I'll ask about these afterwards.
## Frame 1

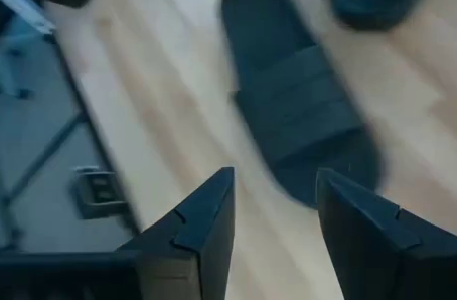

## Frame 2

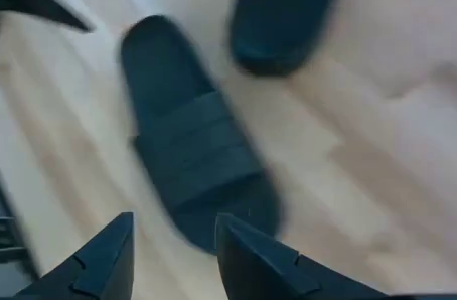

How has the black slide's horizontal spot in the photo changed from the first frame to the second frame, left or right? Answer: left
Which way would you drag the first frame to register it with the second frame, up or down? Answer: down
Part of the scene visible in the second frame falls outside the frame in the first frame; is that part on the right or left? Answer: right
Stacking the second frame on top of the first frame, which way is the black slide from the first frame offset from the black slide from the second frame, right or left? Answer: right
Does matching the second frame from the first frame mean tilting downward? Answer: no
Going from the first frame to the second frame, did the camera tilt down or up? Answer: up
